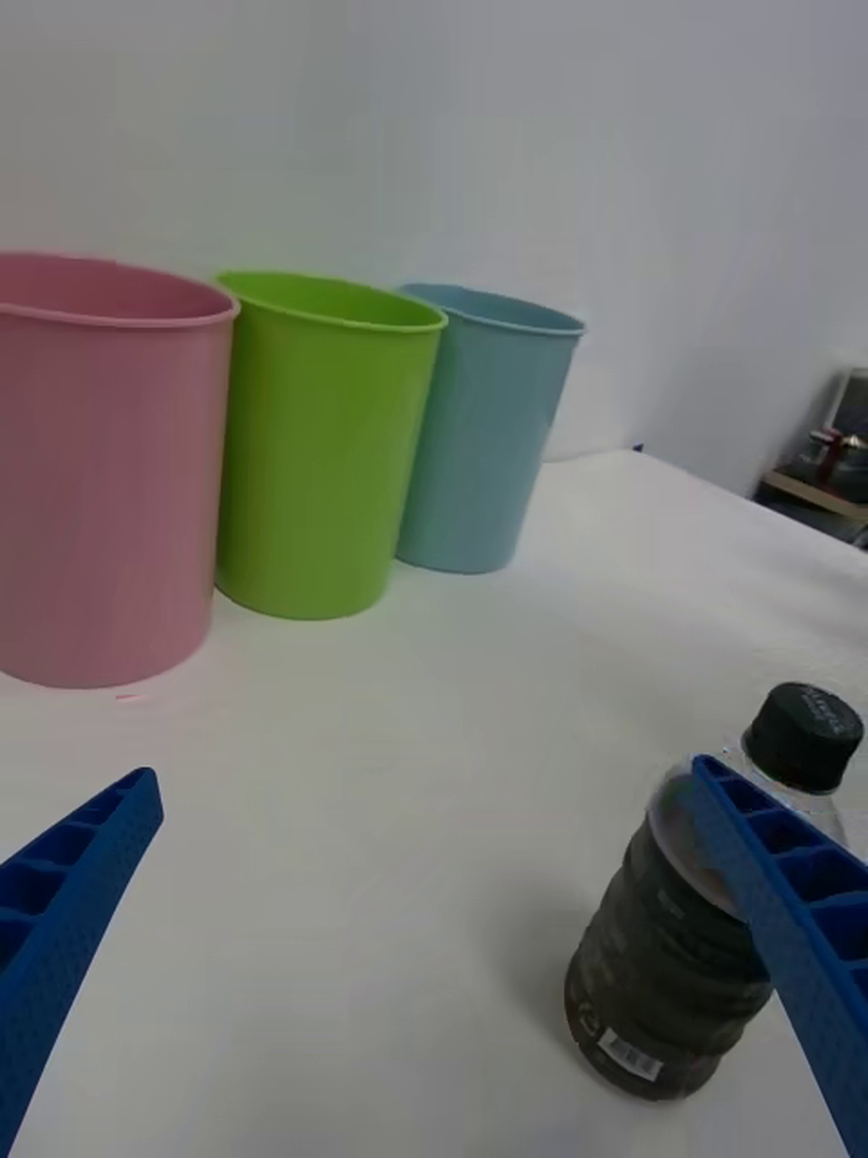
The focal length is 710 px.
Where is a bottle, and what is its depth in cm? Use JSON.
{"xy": [668, 970], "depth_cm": 25.4}
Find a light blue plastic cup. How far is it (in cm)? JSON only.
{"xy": [498, 384], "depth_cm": 56.4}
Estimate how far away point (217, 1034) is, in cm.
27.7
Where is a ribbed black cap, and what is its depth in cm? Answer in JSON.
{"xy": [805, 737], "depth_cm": 21.8}
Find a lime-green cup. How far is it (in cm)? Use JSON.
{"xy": [326, 408], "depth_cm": 45.3}
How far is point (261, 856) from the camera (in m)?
0.353
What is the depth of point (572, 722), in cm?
49.4
